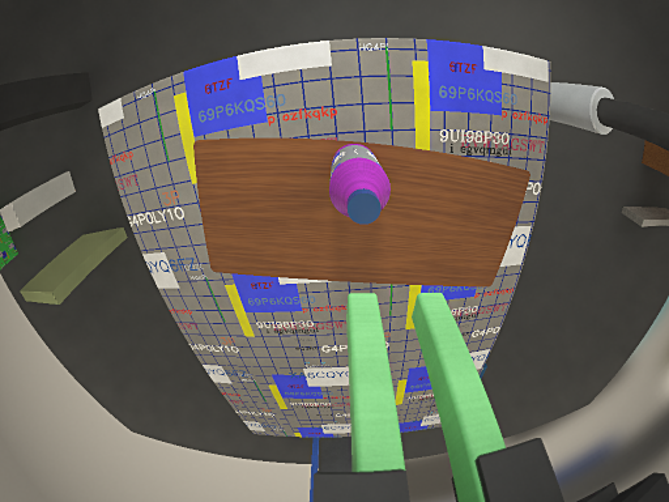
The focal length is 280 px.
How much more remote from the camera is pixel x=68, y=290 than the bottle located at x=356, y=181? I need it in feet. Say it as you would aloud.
Two feet
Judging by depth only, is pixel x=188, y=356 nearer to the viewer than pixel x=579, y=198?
No
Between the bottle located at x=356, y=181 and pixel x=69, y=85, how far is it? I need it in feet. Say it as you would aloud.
Five feet
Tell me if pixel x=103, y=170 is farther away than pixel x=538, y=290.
No
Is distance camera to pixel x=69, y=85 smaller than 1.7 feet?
No
